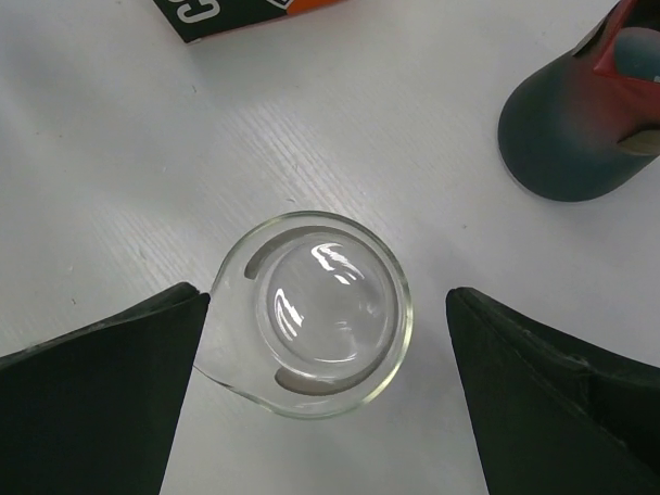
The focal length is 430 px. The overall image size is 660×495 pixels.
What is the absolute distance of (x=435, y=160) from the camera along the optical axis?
28.4cm

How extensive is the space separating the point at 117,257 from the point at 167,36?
0.534ft

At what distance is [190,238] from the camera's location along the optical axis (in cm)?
28.9

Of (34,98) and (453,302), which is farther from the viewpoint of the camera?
(34,98)

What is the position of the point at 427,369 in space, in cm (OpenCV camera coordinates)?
(6.2, 7.7, 27.1)

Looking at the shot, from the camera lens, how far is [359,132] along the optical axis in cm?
28.9

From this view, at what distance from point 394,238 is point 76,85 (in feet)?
0.831

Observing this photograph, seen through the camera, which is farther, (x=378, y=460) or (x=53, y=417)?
(x=378, y=460)

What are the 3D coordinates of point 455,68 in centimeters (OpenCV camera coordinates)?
(8.6, -12.3, 28.9)

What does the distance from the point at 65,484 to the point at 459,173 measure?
0.262 metres

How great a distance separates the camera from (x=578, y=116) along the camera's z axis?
0.206m

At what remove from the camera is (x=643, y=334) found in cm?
26.5

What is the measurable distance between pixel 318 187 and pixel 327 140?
33 mm

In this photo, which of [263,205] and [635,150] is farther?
[263,205]

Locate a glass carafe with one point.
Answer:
(318, 314)

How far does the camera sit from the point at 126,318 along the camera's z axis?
106mm

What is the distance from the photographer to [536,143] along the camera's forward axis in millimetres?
246

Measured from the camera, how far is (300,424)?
0.274 m
